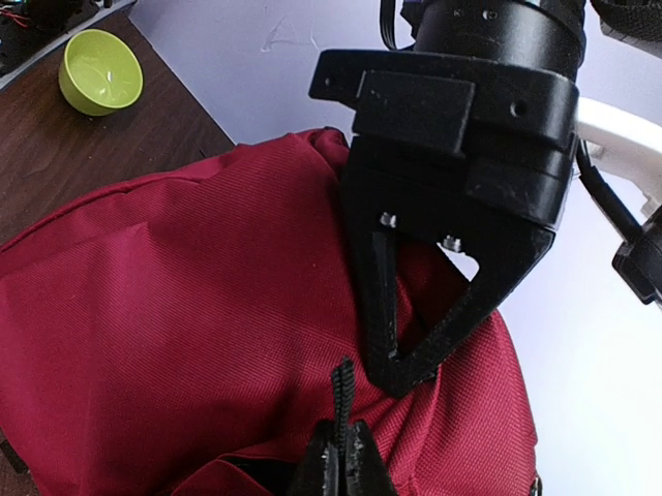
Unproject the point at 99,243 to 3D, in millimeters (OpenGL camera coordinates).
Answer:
(-106, 1, -132)

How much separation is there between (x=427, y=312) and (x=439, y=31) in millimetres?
92

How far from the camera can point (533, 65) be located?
7.5 cm

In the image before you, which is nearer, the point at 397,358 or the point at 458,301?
the point at 458,301

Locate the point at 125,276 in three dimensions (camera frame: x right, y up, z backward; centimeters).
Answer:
(-8.7, -1.3, -12.7)

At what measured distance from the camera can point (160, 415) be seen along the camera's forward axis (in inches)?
4.52

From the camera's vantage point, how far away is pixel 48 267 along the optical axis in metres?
0.126

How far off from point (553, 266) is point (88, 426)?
29.35 inches

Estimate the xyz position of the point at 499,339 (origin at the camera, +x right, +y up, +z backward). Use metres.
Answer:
(0.052, -0.030, -0.102)

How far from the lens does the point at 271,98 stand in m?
0.599

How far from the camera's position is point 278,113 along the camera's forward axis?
0.622 metres

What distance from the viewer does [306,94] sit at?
1.945 ft

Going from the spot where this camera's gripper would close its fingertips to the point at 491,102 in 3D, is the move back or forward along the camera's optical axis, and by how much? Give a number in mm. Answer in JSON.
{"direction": "back", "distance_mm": 35}

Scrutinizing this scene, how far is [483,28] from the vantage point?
77 millimetres

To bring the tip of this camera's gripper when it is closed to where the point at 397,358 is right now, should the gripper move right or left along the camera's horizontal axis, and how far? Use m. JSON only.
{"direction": "right", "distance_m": 0.020}

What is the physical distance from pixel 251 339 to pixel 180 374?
32mm

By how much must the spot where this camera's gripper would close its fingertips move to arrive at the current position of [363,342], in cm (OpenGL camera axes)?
(0.8, 2.0, -3.2)

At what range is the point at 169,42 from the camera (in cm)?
48.8

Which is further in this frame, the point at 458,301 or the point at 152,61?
the point at 152,61

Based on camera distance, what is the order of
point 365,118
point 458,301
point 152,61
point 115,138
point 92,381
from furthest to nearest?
point 152,61
point 115,138
point 92,381
point 458,301
point 365,118

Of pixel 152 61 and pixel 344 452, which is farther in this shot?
pixel 152 61

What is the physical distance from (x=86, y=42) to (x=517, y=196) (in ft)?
1.515

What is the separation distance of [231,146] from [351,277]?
0.546 meters

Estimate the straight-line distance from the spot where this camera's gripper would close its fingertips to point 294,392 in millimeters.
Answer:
28

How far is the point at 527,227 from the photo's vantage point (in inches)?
2.99

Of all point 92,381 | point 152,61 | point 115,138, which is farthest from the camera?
point 152,61

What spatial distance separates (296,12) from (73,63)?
344 millimetres
